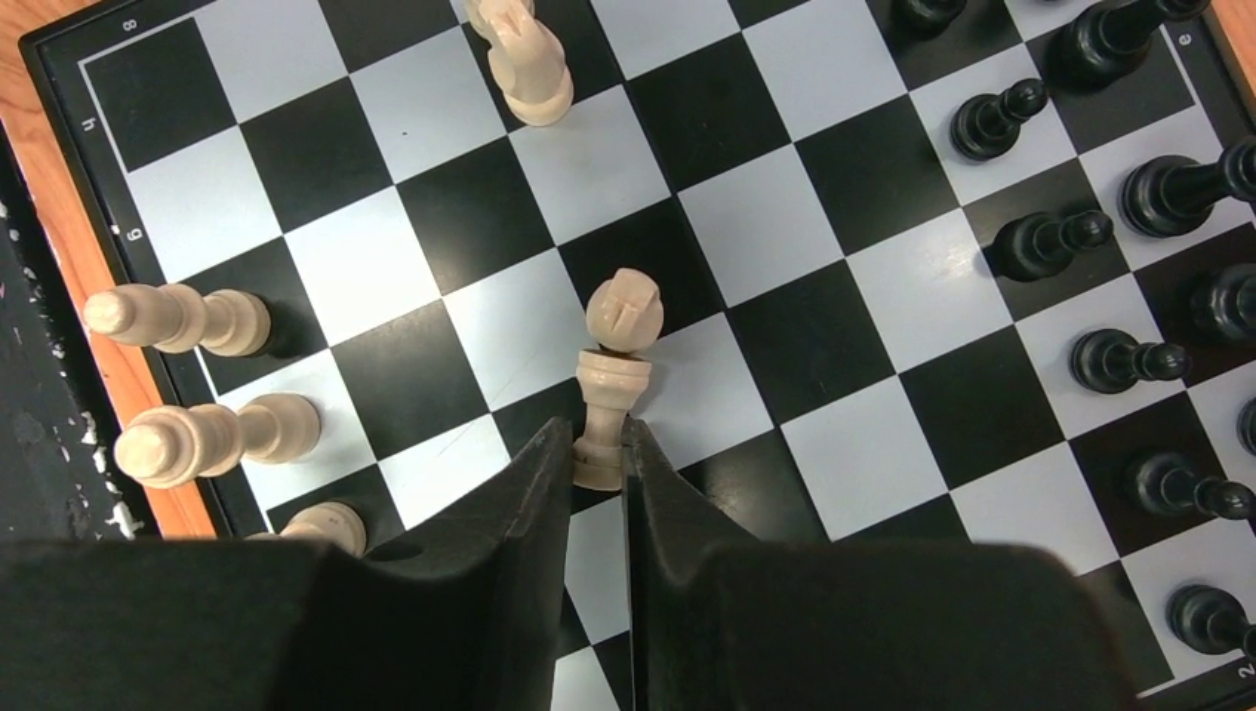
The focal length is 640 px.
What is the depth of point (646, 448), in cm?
12.1
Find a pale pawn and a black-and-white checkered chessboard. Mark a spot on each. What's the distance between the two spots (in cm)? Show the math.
Pale pawn: pixel (172, 319), depth ≈ 13.0 cm
Black-and-white checkered chessboard: pixel (316, 169), depth ≈ 16.2 cm
Difference in the image plane ≈ 4.2 cm
Depth difference = 16.2 − 13.0 = 3.2 cm
Straight-line distance = √(difference in the image plane² + depth difference²) = √(4.2² + 3.2²) = 5.3 cm
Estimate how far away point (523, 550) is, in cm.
8.2
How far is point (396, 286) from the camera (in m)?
0.161
